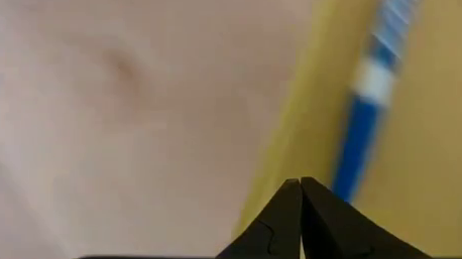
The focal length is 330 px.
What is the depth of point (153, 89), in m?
0.131
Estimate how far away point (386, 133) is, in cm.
12.7
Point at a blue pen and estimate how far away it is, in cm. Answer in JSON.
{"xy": [369, 93], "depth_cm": 12.5}
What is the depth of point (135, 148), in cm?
13.8
